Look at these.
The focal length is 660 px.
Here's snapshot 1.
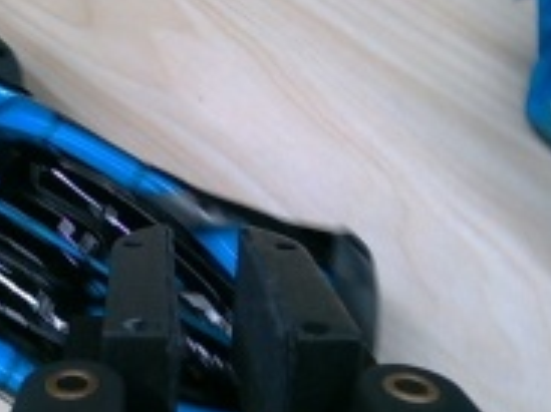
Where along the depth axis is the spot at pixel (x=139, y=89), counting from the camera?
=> Its depth is about 8.2 inches.
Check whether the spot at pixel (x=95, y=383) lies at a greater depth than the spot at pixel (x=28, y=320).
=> no
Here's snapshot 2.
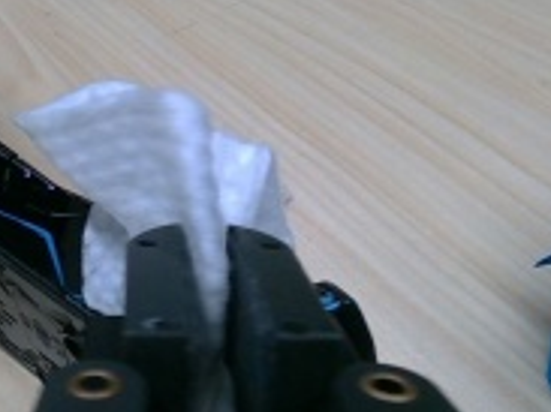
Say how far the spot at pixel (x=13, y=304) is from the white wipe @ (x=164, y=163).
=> It's about 2.6 inches.
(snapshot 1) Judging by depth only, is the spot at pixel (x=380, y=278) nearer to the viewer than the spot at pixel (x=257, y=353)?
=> no
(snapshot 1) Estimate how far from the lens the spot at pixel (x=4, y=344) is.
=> It's roughly 5.2 inches from the lens.
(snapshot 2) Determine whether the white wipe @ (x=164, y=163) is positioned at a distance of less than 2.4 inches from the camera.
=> no
